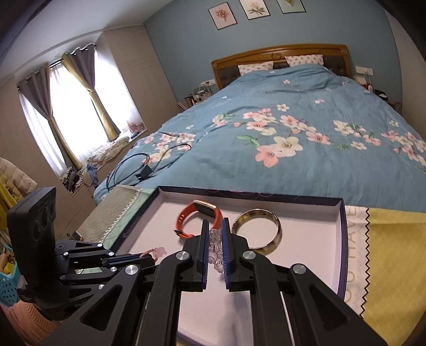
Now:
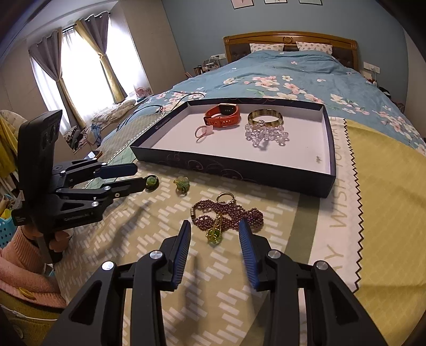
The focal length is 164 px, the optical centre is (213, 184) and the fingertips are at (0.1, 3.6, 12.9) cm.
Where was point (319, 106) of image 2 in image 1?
[334, 199]
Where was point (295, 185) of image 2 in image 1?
out of view
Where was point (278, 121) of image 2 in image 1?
[274, 242]
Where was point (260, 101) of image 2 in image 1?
[249, 195]
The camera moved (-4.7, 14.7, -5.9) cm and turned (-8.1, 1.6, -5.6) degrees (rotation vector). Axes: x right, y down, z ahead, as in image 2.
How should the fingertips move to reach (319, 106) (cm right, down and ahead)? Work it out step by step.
In image 1: (334, 199)
Lens distortion: too large to triangulate
Depth ≈ 21.9 cm
Right of the camera ≈ 18.4 cm
Down from the camera ≈ -13.7 cm
From the fingertips = (right, down, depth) − fingertips = (18.4, -13.7, 21.9) − (0.1, 3.6, 12.9) = (18.3, -17.3, 9.0) cm
Between the fingers? no
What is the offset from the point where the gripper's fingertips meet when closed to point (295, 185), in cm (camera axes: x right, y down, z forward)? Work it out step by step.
In image 1: out of view, so can't triangulate
Depth ≈ 14.7 cm
Right of the camera ≈ 8.0 cm
Down from the camera ≈ 0.1 cm
From the fingertips = (right, down, depth) − fingertips = (8.0, 0.1, 14.7) − (0.1, 3.6, 12.9) = (7.9, -3.5, 1.8) cm
Between the fingers? no
